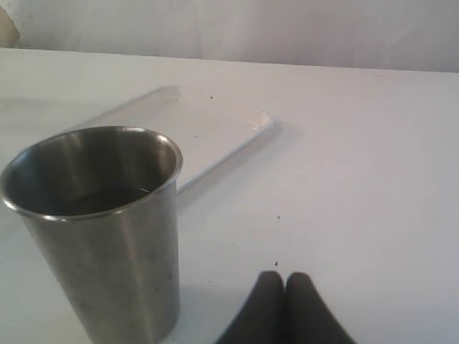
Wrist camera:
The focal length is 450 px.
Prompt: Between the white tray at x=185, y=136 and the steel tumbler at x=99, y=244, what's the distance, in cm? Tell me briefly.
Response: Somewhere around 32.8cm.

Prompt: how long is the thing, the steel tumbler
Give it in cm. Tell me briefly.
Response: Probably 13.6cm.

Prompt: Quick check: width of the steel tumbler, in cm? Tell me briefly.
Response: About 7.8cm, judging by the image.

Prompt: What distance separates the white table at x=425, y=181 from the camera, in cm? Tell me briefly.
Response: About 45.5cm from the camera.

